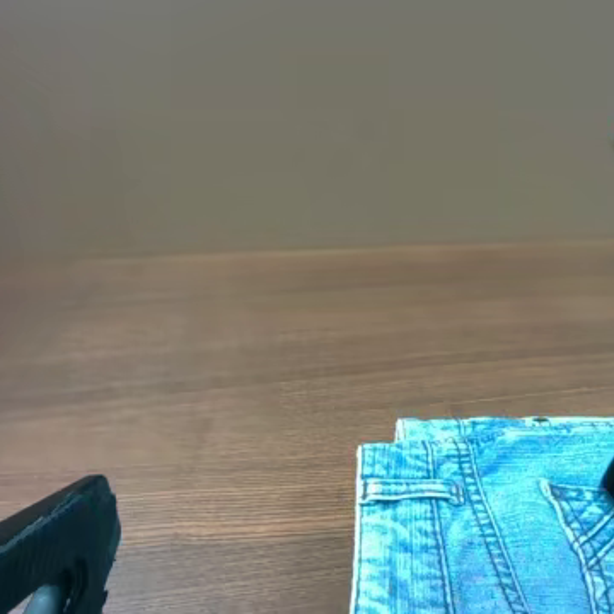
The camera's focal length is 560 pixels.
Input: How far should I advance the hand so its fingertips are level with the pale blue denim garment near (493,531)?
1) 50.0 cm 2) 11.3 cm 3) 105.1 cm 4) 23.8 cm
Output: 2)
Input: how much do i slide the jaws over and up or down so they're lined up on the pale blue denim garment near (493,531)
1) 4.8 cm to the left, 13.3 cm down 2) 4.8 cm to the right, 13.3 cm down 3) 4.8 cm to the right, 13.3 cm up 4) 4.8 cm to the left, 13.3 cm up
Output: 2)
